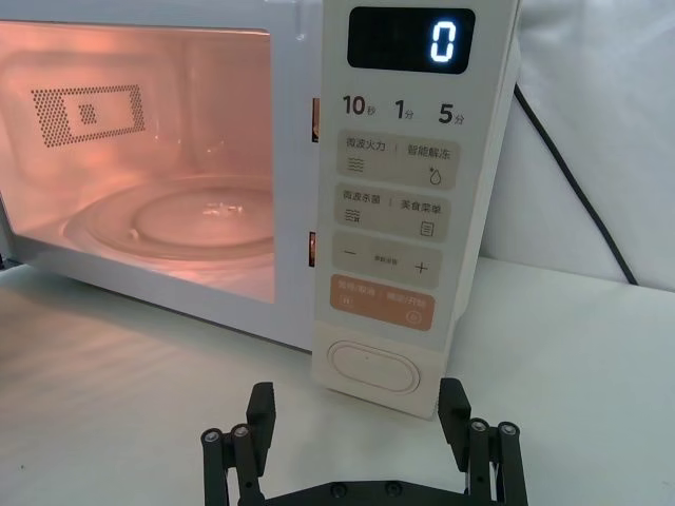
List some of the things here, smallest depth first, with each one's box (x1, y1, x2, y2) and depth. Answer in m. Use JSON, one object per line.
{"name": "white microwave oven", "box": [0, 0, 520, 416], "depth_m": 0.214}
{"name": "black power cord", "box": [515, 84, 639, 286], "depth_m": 0.429}
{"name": "glass turntable plate", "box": [68, 176, 274, 261], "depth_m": 0.442}

